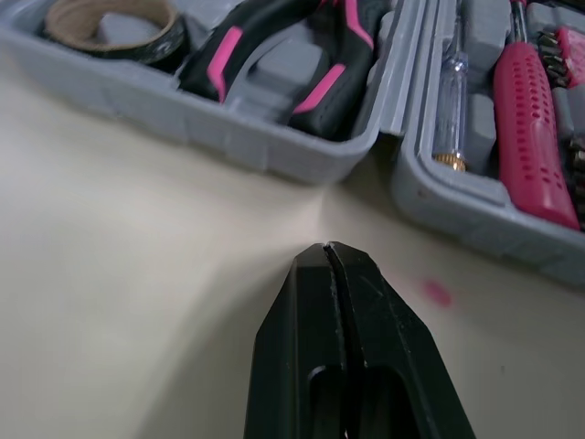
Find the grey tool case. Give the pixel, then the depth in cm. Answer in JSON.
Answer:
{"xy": [228, 127], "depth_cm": 9.5}

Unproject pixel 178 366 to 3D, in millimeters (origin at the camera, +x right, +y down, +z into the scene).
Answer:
(-26, 33, 81)

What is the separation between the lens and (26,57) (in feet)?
0.32

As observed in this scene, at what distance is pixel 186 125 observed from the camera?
9.8 centimetres

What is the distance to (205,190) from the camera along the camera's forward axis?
10.5 cm

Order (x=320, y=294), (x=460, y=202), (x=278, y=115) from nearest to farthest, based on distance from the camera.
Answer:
1. (x=320, y=294)
2. (x=460, y=202)
3. (x=278, y=115)

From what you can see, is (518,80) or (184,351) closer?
(184,351)

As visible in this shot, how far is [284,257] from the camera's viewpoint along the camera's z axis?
0.10 metres

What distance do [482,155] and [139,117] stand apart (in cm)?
10.8

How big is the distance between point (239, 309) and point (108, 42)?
89 millimetres

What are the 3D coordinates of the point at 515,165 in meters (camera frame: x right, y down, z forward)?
(0.069, -0.017, 0.110)

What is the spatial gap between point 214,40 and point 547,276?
0.408ft

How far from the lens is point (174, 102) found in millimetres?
95

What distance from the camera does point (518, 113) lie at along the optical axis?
12.5 centimetres

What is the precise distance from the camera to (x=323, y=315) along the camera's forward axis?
0.06 m

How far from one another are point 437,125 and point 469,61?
56 millimetres

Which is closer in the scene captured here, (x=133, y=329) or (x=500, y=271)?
(x=133, y=329)

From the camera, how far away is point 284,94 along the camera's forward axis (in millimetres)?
122
